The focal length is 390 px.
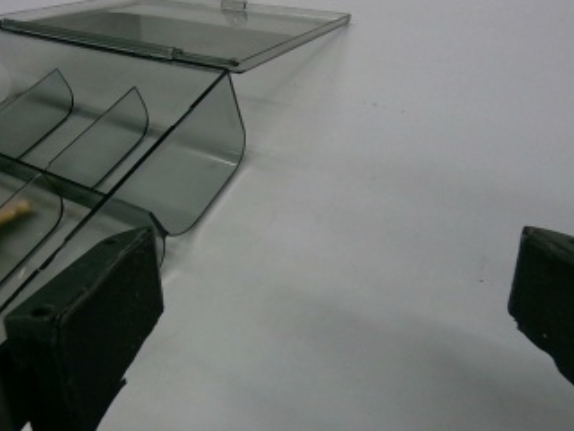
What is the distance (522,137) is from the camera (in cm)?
16.5

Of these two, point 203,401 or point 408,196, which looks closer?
point 203,401

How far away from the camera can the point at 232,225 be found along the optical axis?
0.16m

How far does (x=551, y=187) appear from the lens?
148mm

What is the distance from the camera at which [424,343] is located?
0.397 feet

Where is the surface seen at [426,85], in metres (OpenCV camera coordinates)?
(0.071, -0.066, 0.196)

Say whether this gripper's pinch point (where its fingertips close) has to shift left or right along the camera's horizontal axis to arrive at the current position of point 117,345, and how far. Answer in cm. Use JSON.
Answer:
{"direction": "left", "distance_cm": 4.2}

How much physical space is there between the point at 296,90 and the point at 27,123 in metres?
0.15

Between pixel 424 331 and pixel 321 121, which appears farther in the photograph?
pixel 321 121

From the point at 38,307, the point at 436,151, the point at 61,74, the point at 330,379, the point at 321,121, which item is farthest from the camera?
the point at 61,74

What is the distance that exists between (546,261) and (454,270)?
0.06 metres

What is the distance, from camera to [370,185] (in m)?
0.16

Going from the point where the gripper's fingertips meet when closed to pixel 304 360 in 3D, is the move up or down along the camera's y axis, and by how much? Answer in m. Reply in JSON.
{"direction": "down", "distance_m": 0.040}

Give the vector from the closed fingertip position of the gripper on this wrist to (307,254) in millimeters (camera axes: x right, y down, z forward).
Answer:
(-4, 8, 36)

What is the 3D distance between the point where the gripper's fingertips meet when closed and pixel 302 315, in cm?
3.6

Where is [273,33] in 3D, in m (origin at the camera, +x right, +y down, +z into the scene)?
(-0.009, -0.118, 0.251)

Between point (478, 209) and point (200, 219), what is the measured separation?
0.11 meters

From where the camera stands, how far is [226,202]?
17.0cm

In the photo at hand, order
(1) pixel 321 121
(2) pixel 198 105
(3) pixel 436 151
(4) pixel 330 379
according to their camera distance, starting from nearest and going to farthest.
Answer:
(4) pixel 330 379 → (2) pixel 198 105 → (3) pixel 436 151 → (1) pixel 321 121

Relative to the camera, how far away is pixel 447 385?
11.3cm

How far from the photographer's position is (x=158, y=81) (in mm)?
180

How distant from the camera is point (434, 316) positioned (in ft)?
0.41

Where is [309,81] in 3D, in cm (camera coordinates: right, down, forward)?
(1.2, -7.3, 21.4)

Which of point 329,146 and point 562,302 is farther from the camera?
point 329,146

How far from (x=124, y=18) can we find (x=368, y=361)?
30.4 cm

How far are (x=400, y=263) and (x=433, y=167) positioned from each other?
49 mm

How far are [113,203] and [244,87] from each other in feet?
0.40
